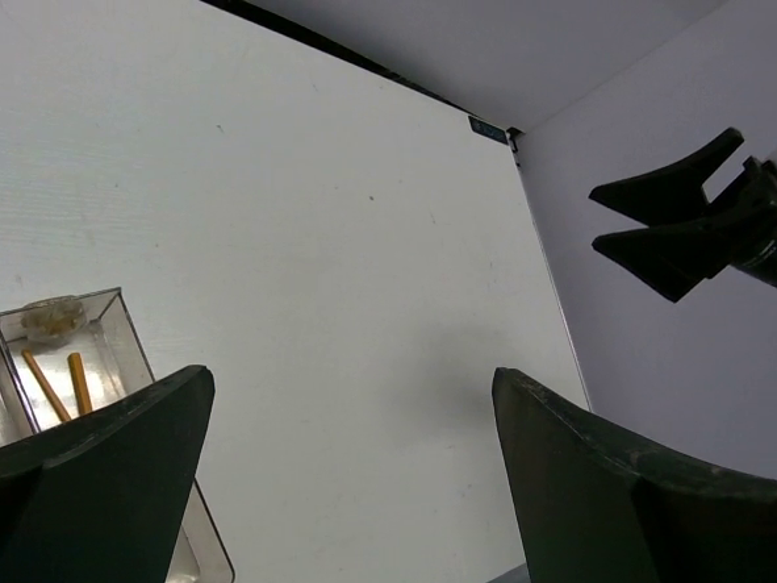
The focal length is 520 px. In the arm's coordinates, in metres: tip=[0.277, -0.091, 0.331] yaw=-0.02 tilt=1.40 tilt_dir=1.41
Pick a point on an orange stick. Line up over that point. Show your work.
Orange stick: pixel (50, 394)
Where the gripper would land: (88, 497)
Offset right in the image ~ -0.042 m
Offset up in the image ~ 0.068 m
Image right, in the arm's axes = (cos(yaw), sin(yaw)) = (cos(-0.02), sin(-0.02)) = (1.000, -0.020)
Image up, in the arm's axes = (-sin(yaw), cos(yaw)) = (0.020, 1.000)
Move = offset right * image right + offset up * image up = -0.042 * (1.000, -0.020) + 0.068 * (0.020, 1.000) = (-0.041, 0.069) m
Goal = tip + move = (0.277, -0.091) + (-0.041, 0.069) = (0.236, -0.022) m
Distance to move = sqrt((-0.041)**2 + 0.069**2) = 0.080 m
Lined up before the move (within 0.02 m)? 0.080 >= 0.02, so no
